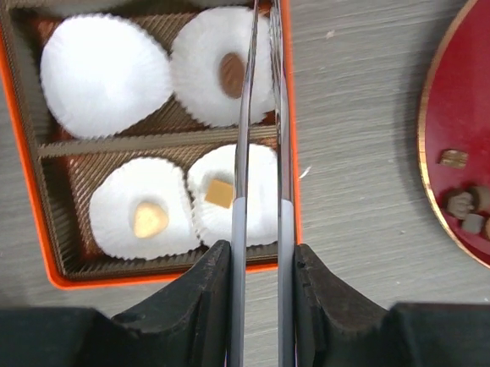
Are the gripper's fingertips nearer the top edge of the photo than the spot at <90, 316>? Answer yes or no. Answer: Yes.
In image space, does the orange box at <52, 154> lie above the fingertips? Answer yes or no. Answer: Yes.
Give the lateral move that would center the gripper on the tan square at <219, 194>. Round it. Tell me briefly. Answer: Probably 4 cm left.
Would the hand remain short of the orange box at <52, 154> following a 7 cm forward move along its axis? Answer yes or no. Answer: Yes.
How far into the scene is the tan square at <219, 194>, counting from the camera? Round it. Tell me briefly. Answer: Estimated at 31 cm.
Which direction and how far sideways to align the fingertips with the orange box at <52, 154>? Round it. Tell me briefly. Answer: Looks like 16 cm left.
